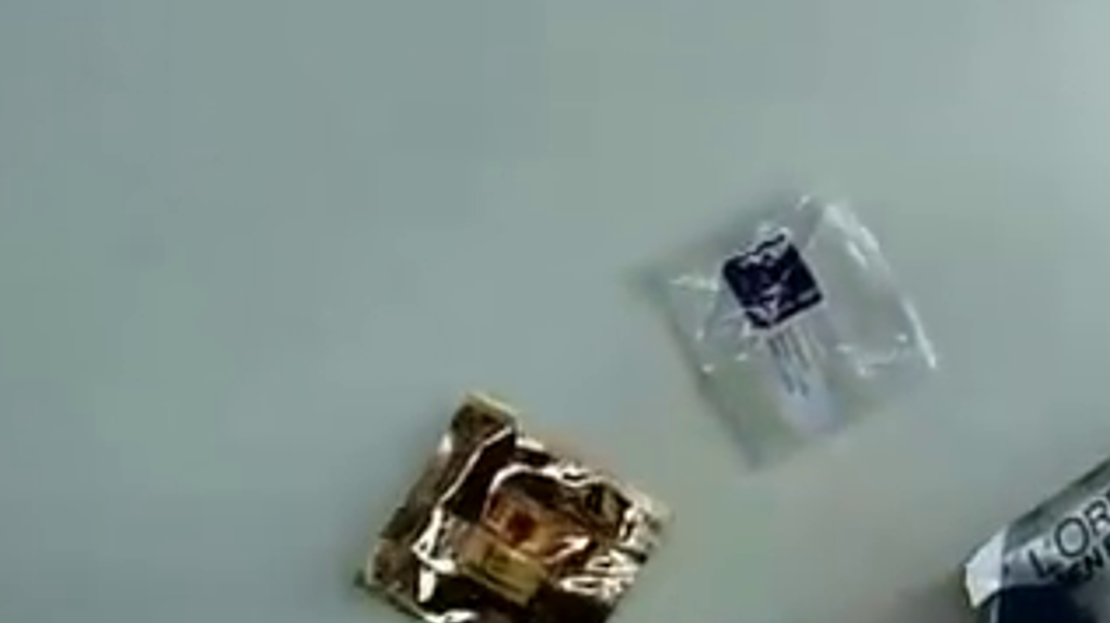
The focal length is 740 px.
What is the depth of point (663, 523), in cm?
18.9
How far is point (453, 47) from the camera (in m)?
0.223
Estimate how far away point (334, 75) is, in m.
0.222
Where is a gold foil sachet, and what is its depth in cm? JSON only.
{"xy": [516, 540], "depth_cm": 18.8}
